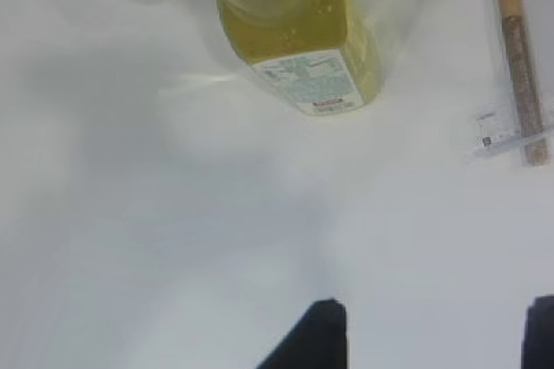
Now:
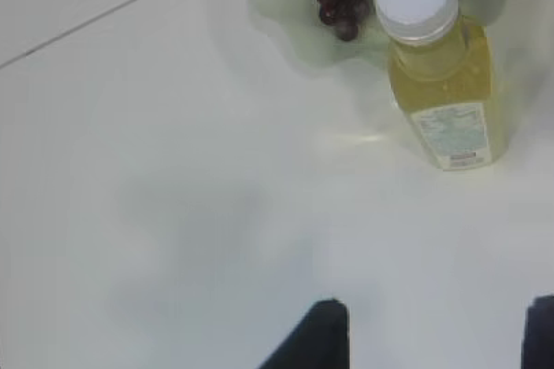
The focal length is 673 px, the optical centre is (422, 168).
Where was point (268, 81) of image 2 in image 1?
[91, 8]
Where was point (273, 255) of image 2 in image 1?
[112, 220]
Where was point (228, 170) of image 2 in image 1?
[49, 119]
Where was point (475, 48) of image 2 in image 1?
out of view
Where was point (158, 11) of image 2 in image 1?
out of view
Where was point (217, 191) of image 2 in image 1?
[37, 145]
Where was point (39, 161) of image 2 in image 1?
out of view
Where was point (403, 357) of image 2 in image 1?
[271, 328]
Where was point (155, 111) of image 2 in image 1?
out of view
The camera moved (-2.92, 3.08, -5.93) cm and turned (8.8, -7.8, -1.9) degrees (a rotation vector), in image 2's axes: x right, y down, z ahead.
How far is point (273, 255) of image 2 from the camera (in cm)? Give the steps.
In image 1: (112, 220)
Lens distortion: small
Corrected for the turn = (112, 220) rotated by (-8.8, 7.8, 1.9) degrees = (209, 312)
Shift in x = 209 - 273 = -64 px
Pixels from centre = 209 - 422 = -213 px
Depth = (focal length * move right - pixels from centre * move ahead) / shift = (673 * (-2.92) - (-213) * (-5.93)) / (-64) = (-1965.16 - 1263.09) / (-64) = -3228.25 / (-64) = 50.4 cm
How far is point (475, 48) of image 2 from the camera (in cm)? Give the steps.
In image 1: out of view, so can't triangulate
Depth: about 37.5 cm
